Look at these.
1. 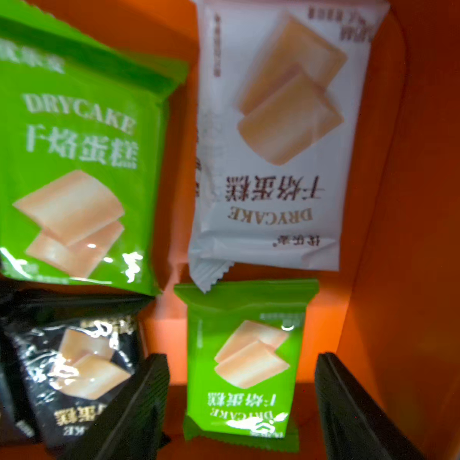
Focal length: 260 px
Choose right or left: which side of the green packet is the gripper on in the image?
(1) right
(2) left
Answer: 1
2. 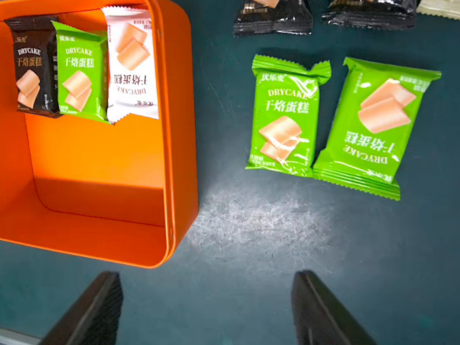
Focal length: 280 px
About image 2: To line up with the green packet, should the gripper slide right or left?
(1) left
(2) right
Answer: 2
